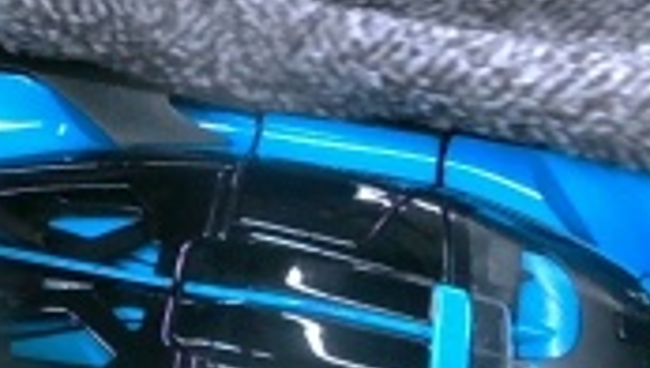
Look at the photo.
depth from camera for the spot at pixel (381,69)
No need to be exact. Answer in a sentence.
The spot at pixel (381,69) sits 4 inches from the camera.
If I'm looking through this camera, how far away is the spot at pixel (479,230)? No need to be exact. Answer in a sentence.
Along the camera's viewing axis, the spot at pixel (479,230) is 4 inches out.
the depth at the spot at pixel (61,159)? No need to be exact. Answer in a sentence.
The depth at the spot at pixel (61,159) is 4 inches.
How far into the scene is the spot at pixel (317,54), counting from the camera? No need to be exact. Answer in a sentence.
Looking through the camera, the spot at pixel (317,54) is about 4 inches away.
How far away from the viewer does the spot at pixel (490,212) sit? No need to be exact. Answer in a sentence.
In camera coordinates, the spot at pixel (490,212) has a depth of 4 inches.
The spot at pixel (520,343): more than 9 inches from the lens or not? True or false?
False
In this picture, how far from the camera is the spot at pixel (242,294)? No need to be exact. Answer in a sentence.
From where the picture was taken, the spot at pixel (242,294) is about 3 inches away.
